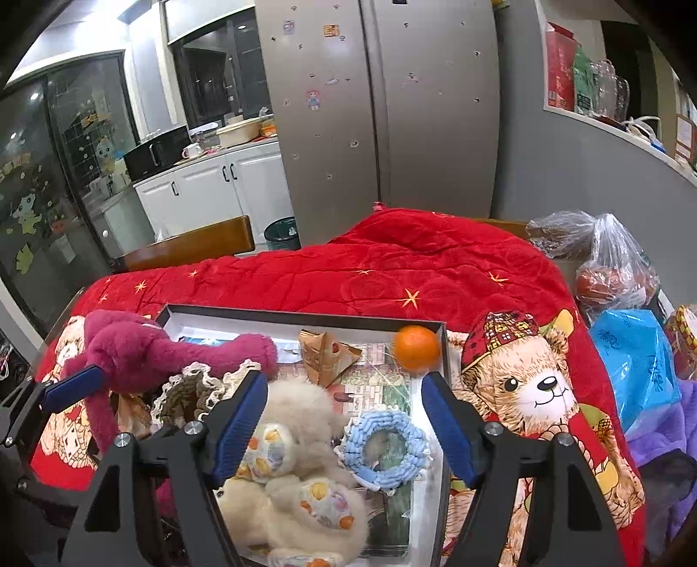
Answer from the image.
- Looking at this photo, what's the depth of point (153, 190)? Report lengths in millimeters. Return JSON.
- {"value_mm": 1433}
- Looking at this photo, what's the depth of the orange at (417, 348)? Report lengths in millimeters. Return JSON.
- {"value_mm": 200}
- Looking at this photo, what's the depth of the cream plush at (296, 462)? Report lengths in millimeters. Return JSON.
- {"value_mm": 115}
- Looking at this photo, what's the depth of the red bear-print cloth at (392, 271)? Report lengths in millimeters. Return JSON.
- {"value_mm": 322}
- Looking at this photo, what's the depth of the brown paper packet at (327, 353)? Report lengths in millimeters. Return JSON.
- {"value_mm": 200}
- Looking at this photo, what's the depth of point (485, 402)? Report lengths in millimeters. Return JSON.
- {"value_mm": 192}
